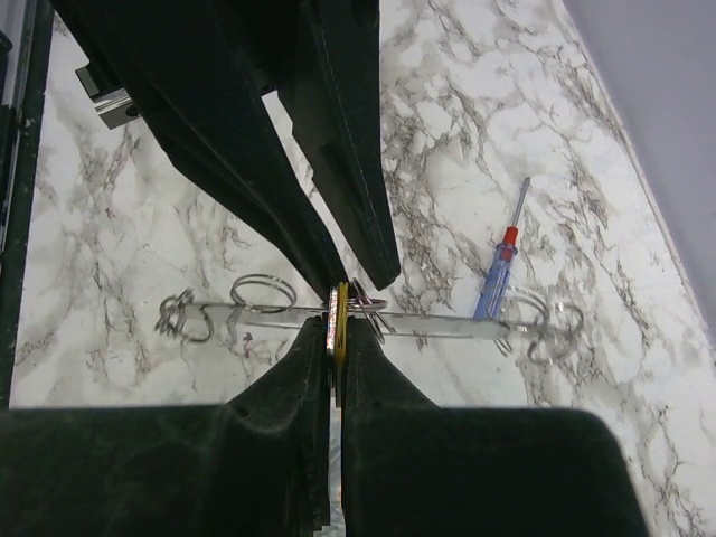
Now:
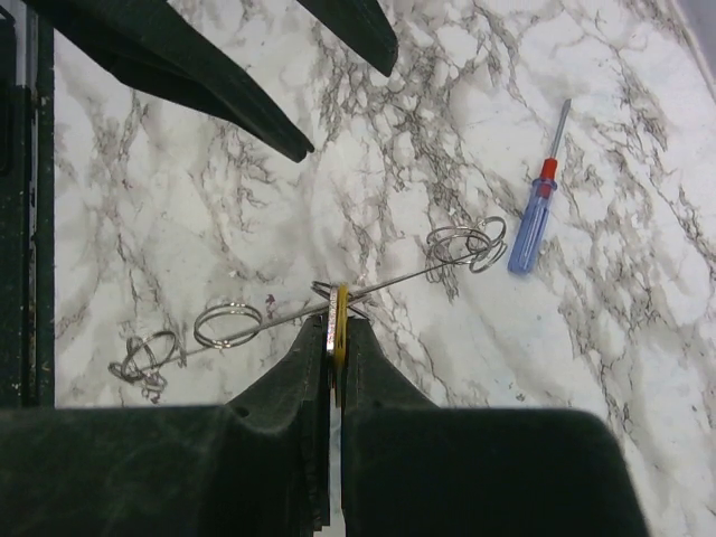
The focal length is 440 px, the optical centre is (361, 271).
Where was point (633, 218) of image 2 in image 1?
[580, 285]
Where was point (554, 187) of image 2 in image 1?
[514, 252]
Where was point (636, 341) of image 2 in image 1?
[581, 396]
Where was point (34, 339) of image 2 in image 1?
out of view
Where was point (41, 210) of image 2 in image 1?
[13, 230]
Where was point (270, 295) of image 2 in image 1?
[248, 334]
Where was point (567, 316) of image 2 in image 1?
[523, 369]
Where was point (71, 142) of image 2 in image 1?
[55, 166]
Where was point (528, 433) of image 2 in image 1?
on the gripper
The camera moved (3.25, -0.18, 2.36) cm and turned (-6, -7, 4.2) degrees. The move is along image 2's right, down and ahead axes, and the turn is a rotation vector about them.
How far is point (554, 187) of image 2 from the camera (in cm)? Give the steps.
Same point in image 1: (514, 252)
Lens distortion: small
With the camera's turn undone = (514, 252) rotated by (6, 7, -4.2) degrees = (576, 189)
Shift in x = 576 - 554 = 22 px
Pixels from centre = 576 - 361 = 215 px
Depth = (focal length × move right - pixels from centre × move ahead) / shift = (440 × 3.25 - 215 × 2.36) / 22 = (1430 - 507.4) / 22 = 922.6 / 22 = 41.9 cm
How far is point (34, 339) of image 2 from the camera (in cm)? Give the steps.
Same point in image 1: out of view, so can't triangulate
Estimated depth ≈ 41.5 cm
